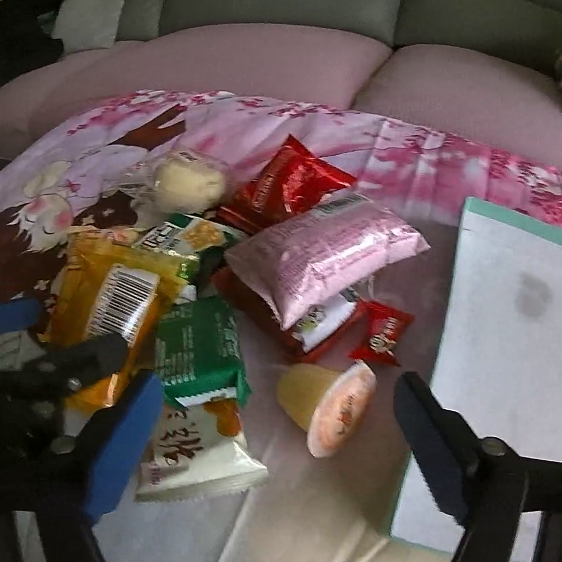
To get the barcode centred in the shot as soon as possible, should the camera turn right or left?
left

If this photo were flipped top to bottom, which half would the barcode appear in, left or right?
left

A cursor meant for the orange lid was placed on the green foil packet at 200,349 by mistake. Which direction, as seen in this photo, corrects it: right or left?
right

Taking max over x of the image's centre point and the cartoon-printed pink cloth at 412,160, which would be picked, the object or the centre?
the object

